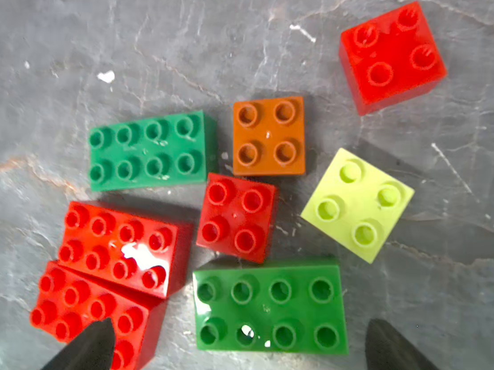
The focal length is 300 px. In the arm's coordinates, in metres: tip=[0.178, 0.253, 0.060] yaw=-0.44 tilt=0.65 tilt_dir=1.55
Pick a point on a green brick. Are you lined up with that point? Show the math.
Green brick: at (270, 305)
Spot straight below the gripper: (265, 306)
Error right in the picture ~ 0.002 m
Error up in the picture ~ 0.001 m
Picture right, in the arm's axes = (cos(yaw), sin(yaw)) = (cos(-0.44), sin(-0.44)) = (0.905, -0.426)
Picture up, in the arm's axes = (-sin(yaw), cos(yaw)) = (0.426, 0.905)
Move = error right * picture right + error up * picture up = 0.002 * (0.905, -0.426) + 0.001 * (0.426, 0.905) = (0.002, 0.000) m
New position = tip + move = (0.178, 0.253) + (0.002, 0.000) = (0.180, 0.253) m
Length of the move = sqrt(0.002**2 + 0.000**2) = 0.002 m
Lined up (within 0.02 m)? 0.002 < 0.02, so yes
